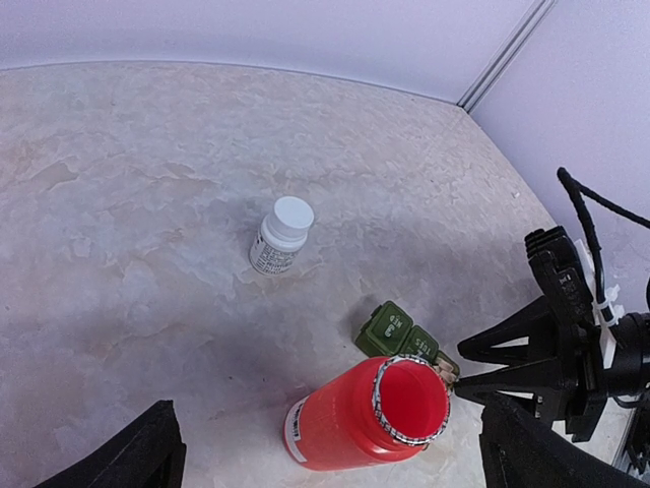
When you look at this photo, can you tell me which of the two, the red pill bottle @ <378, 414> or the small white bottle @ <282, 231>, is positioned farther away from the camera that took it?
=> the small white bottle
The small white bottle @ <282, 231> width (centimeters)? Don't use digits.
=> three centimetres
